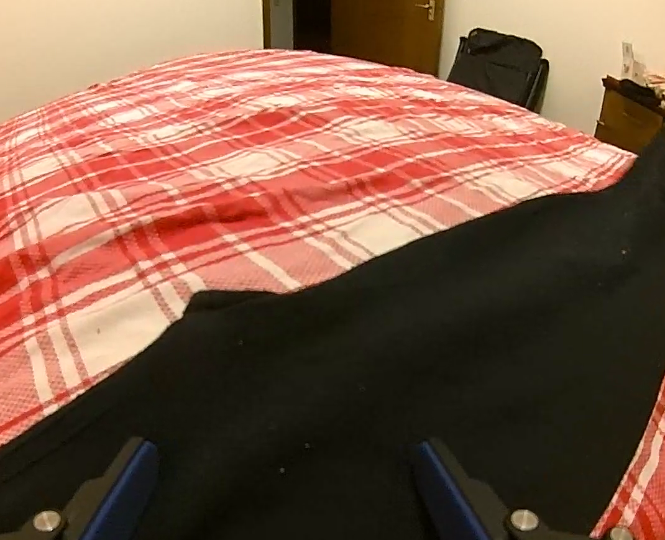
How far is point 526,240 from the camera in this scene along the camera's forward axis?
22.5 centimetres

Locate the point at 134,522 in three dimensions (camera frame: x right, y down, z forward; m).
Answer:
(-0.050, 0.063, 0.071)

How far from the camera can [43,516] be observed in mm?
50

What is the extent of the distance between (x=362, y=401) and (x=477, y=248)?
0.130 metres

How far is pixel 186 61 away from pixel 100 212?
121.3cm

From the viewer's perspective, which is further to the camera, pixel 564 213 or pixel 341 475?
pixel 564 213

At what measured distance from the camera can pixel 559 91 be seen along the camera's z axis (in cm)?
179.9

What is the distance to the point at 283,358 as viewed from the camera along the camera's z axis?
4.97 inches

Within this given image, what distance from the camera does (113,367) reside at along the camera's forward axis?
0.134m

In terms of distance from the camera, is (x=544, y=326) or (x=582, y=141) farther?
(x=582, y=141)

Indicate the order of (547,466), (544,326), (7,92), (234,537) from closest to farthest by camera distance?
(234,537), (547,466), (544,326), (7,92)

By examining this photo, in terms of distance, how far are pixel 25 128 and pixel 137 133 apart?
18.45 inches

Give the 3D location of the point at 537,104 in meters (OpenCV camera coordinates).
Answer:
(1.232, -1.035, 1.889)

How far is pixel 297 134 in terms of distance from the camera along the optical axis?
1.311ft

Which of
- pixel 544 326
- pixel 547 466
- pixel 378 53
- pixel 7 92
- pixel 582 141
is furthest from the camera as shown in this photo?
pixel 378 53

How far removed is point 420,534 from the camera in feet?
0.279

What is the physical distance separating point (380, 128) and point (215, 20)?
7.123 feet

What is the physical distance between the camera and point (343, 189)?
0.289 m

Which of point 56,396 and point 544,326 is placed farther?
point 544,326

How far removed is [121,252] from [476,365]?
0.640 feet

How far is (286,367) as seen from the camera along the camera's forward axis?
123mm

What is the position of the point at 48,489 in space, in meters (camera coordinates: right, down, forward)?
(-0.087, 0.064, 0.078)

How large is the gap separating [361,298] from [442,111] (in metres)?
0.517
